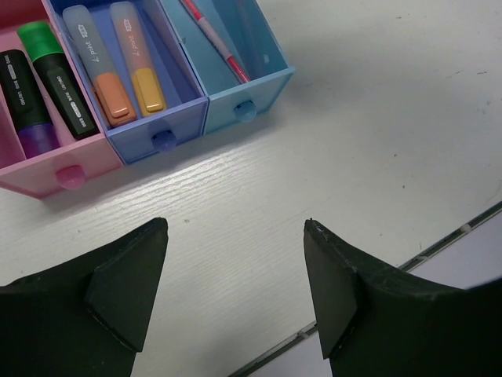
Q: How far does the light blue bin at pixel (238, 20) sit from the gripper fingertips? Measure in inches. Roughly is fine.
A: approximately 9 inches
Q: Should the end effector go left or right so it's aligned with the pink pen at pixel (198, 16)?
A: left
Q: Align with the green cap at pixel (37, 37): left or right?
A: left
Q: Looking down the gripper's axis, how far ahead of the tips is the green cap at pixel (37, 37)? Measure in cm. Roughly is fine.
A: approximately 18 centimetres
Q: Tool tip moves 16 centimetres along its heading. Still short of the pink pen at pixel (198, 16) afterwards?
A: yes
